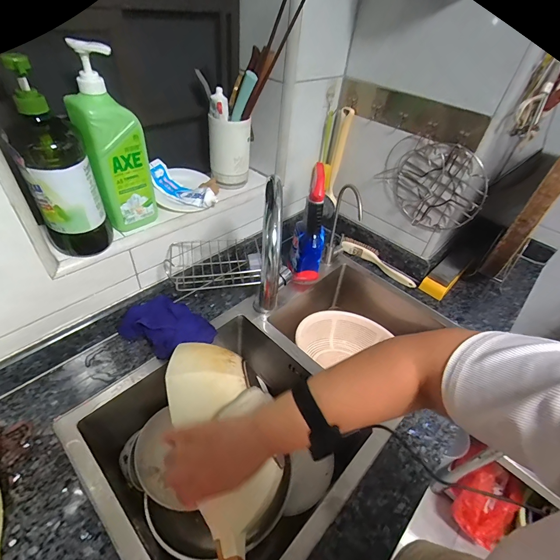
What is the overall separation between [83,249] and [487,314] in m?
0.904

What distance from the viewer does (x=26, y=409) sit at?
0.533 m

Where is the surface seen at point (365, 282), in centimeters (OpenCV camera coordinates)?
(23.9, 0.7, 88.5)

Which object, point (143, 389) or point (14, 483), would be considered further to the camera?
point (143, 389)

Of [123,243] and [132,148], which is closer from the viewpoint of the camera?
[132,148]

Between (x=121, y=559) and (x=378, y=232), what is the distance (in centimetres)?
85.3

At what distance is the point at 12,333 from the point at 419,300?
849mm

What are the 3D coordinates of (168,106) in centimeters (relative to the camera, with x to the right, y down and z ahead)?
(-23.5, -36.5, 66.8)

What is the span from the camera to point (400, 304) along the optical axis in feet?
2.759

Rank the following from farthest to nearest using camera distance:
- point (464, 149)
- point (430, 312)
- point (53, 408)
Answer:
point (430, 312), point (464, 149), point (53, 408)

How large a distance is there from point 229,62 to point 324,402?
0.735 metres

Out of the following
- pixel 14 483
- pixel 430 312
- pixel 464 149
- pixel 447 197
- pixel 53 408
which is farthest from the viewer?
pixel 430 312

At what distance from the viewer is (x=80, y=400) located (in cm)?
55.6

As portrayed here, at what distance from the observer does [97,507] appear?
44.8 cm

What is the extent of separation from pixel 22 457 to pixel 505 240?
0.958 m

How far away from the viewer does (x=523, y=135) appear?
71.6cm

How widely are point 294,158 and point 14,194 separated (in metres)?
0.605

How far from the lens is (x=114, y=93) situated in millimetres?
587

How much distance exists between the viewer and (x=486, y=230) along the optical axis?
3.032 ft

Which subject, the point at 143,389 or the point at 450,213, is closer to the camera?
the point at 143,389

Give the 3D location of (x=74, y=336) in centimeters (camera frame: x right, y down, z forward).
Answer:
(-38.7, 10.7, 59.7)

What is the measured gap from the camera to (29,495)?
449 mm

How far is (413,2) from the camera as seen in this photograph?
73.5 cm
